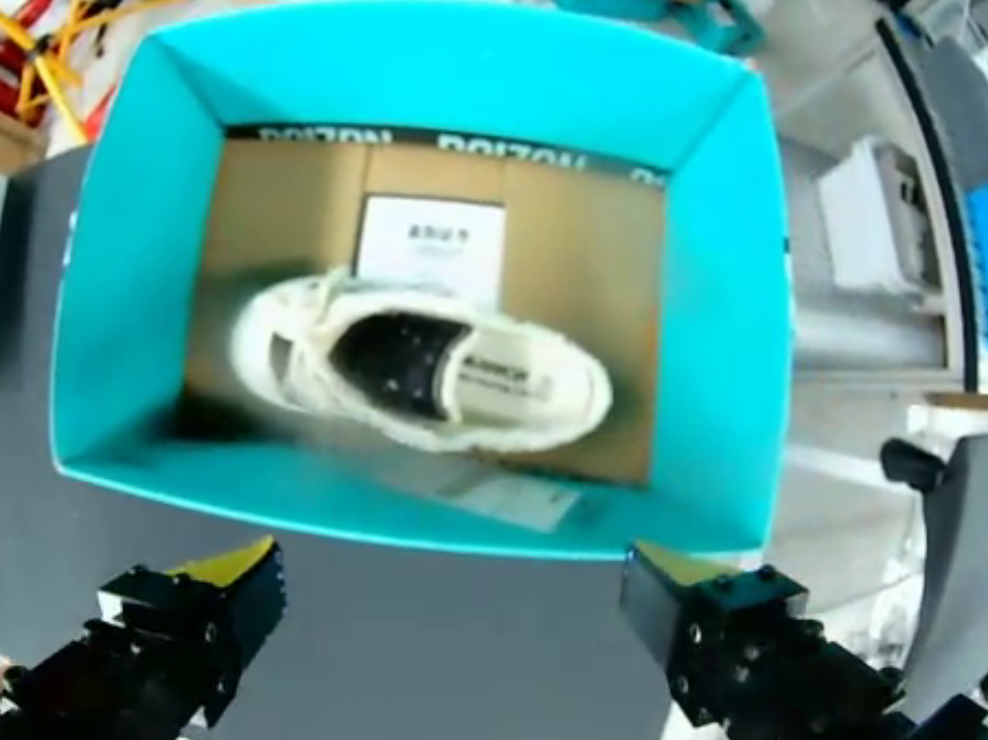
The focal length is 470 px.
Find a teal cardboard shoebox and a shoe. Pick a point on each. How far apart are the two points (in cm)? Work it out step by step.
Teal cardboard shoebox: pixel (566, 82), depth ~ 24.9 cm
Shoe: pixel (443, 373), depth ~ 28.3 cm
Offset across the image ~ 20.6 cm
Depth offset = 28.3 - 24.9 = 3.4 cm
Total distance = sqrt(offset across the image**2 + depth offset**2) = sqrt(20.6**2 + 3.4**2) = 20.9 cm
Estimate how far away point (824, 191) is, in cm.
34.2
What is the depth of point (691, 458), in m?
0.28
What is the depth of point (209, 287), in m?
0.34
